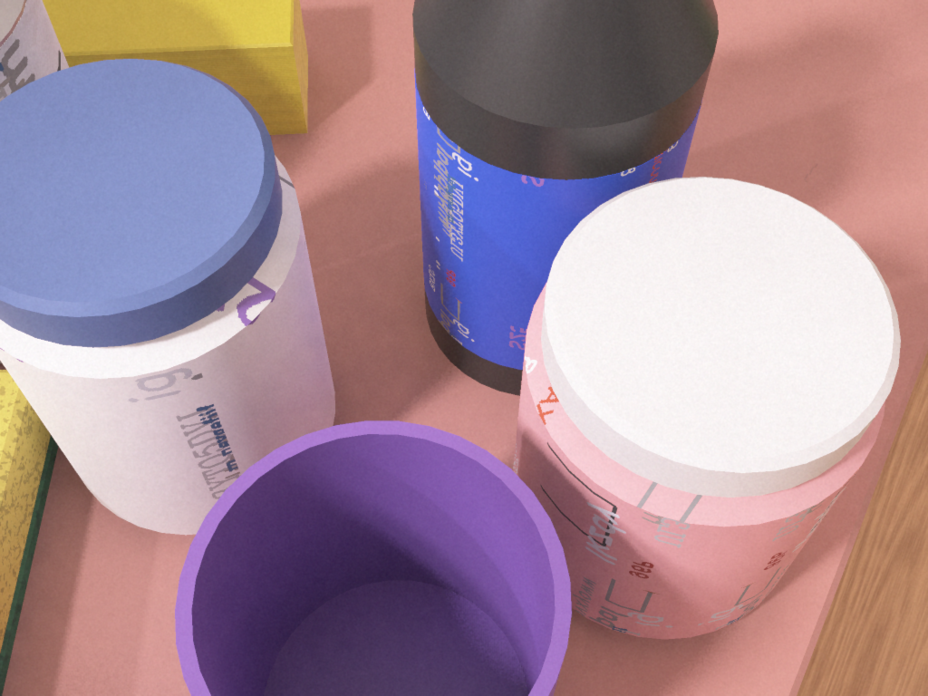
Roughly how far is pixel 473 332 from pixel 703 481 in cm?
10.9

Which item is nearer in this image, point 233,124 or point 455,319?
point 233,124

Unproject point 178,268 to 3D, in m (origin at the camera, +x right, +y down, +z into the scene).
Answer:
(-0.055, -0.015, 0.212)

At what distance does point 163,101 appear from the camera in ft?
0.772

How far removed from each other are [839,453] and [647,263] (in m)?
0.053

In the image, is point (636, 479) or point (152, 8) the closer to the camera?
point (636, 479)

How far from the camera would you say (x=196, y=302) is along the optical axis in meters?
0.217

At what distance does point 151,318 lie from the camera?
0.214 metres

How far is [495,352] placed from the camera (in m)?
0.306

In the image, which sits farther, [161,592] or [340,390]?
[340,390]

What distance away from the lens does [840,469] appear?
0.724ft

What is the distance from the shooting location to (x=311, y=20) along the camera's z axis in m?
0.404

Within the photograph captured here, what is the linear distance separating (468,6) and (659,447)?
9.7cm

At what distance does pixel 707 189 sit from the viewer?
0.235 meters

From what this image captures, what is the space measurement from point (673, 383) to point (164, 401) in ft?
0.347

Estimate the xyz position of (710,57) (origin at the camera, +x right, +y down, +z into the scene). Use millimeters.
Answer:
(53, -62, 236)

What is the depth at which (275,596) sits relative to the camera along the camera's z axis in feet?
0.843

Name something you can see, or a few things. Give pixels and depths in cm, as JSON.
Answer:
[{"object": "jar", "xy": [156, 285], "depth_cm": 21.0}]
